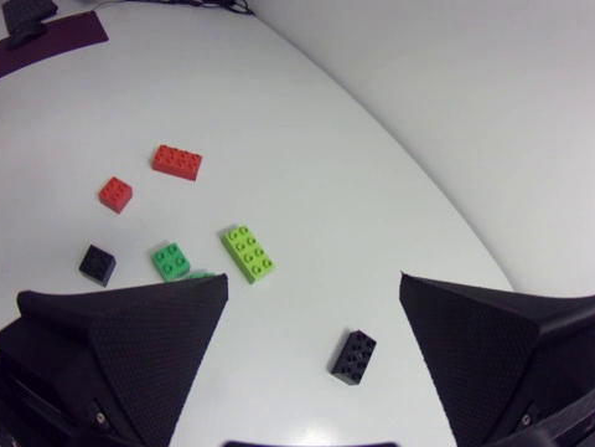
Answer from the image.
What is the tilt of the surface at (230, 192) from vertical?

Approximately 90 degrees.

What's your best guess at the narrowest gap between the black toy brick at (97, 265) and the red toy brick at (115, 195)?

Approximately 5.4 cm.

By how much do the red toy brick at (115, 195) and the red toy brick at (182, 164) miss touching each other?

Approximately 5.2 cm.

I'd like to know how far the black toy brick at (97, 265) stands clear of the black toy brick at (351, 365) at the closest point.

Approximately 26.0 cm.

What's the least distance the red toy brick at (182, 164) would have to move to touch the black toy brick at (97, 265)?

Approximately 13.5 cm.

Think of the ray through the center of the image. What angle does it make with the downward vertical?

Approximately 40 degrees.

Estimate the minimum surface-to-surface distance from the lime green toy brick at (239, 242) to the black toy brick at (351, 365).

Approximately 12.4 cm.

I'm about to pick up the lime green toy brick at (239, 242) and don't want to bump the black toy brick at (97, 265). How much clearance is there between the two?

Approximately 12.7 cm.

